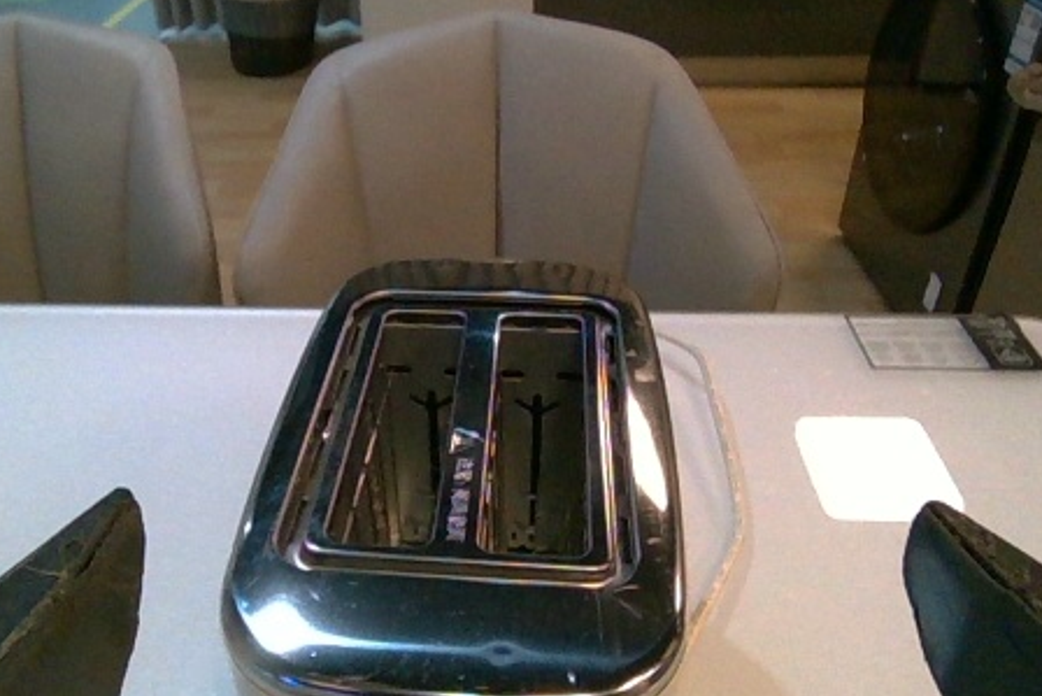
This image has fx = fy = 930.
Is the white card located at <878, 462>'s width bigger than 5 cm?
yes
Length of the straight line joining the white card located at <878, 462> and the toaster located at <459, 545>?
I'd say 42 cm.
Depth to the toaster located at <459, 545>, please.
It's roughly 31 cm from the lens.
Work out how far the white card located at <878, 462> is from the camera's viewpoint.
61 cm.
